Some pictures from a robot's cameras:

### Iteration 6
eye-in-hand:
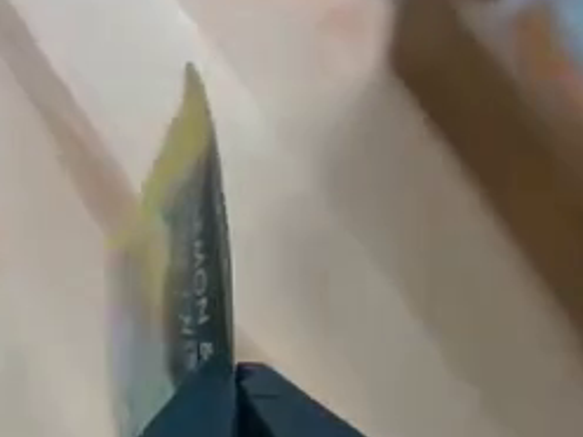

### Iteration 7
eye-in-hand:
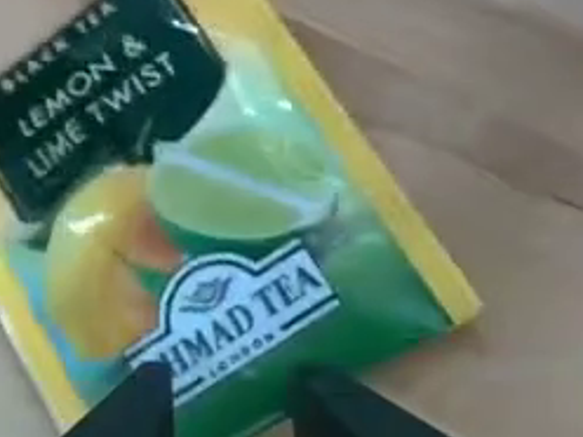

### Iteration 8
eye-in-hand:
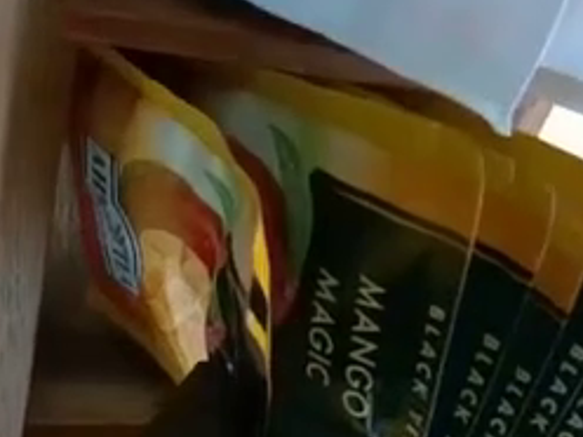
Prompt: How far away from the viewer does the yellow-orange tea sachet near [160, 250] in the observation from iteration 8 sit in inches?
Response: Around 4.4 in.

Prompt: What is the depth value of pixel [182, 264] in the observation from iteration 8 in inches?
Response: Around 4.3 in.

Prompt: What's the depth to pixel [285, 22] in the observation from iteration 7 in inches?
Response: That's 5.2 in.

